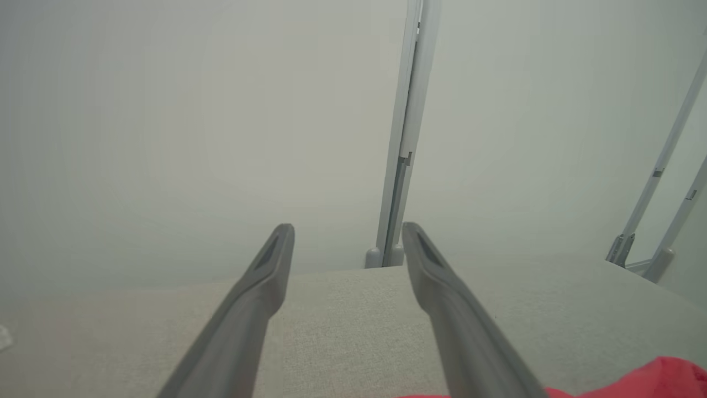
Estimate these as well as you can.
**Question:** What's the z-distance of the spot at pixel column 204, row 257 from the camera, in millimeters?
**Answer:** 613 mm or so.

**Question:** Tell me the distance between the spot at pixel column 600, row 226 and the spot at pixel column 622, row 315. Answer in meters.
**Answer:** 0.809 m

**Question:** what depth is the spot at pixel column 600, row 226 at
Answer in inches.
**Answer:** About 38.0 in from the camera.

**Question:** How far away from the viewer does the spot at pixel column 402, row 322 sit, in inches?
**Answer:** The spot at pixel column 402, row 322 sits about 12.5 in away.

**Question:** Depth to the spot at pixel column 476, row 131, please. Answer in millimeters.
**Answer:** 689 mm, roughly.

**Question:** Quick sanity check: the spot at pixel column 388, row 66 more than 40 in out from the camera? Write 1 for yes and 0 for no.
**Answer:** 0

